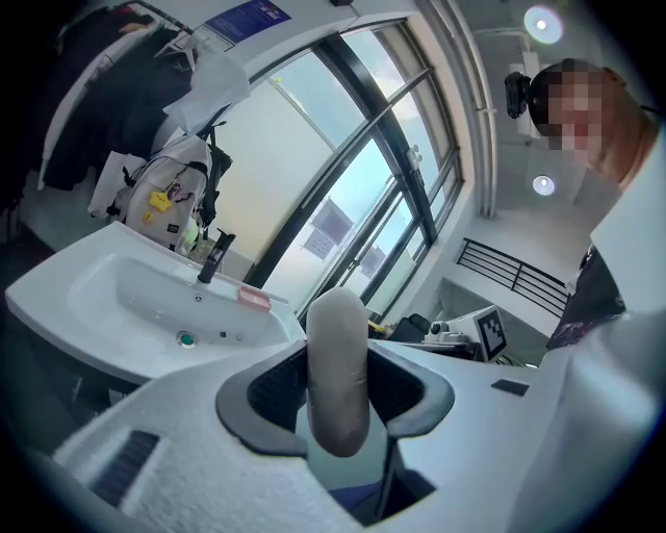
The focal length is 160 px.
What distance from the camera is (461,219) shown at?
2907 millimetres

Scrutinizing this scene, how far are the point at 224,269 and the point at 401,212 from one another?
7.342ft

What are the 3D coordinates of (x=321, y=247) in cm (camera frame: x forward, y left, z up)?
(158.9, 12.0, 17.0)

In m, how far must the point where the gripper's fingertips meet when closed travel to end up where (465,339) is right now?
0.154

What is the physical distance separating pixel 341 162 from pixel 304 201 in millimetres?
516

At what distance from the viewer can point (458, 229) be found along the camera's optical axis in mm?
3009

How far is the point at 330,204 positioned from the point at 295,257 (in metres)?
0.612

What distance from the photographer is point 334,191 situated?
1414 millimetres

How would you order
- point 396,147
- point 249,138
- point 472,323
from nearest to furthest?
point 472,323
point 249,138
point 396,147

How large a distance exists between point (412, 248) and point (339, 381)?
3.070 meters

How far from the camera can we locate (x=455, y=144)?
2.302 meters

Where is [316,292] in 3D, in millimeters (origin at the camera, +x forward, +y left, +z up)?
(1787, 184, -326)

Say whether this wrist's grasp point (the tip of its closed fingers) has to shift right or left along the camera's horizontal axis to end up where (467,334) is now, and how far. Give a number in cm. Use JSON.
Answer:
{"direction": "right", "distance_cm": 15.1}

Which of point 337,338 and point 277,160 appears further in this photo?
point 277,160

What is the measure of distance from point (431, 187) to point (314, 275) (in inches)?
101.79

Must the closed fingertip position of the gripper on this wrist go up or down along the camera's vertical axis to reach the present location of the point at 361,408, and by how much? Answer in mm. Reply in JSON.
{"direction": "down", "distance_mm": 40}

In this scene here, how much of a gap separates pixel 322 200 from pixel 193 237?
1058mm

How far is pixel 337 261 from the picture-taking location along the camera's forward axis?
1.786m

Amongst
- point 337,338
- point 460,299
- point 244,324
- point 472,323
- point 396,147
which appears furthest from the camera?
point 460,299

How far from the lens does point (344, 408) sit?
7.9cm

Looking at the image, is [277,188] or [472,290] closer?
[277,188]

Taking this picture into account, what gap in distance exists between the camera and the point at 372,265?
7.107 ft

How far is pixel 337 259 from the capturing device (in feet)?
5.865

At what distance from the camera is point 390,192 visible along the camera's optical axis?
1777mm

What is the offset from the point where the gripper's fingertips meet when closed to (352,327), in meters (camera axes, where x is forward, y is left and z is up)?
(-0.022, -0.003, 0.016)

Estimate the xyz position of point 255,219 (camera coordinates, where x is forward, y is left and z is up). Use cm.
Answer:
(114.5, 61.1, 35.4)

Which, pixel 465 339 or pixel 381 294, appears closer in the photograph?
pixel 465 339
